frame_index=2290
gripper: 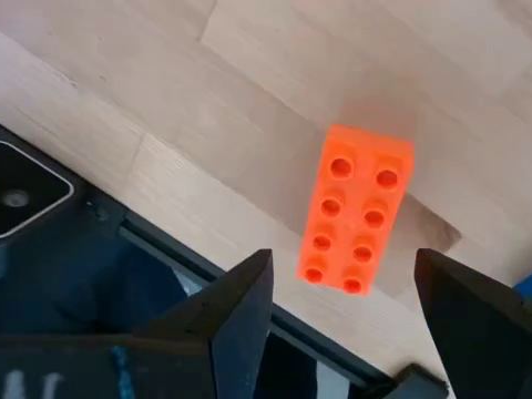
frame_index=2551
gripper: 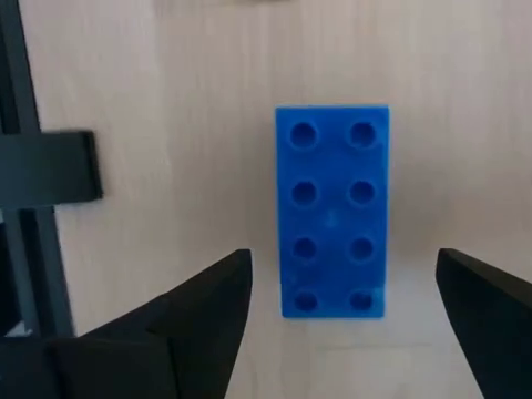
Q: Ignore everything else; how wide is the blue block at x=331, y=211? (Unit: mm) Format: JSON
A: {"estimate_mm": 32}
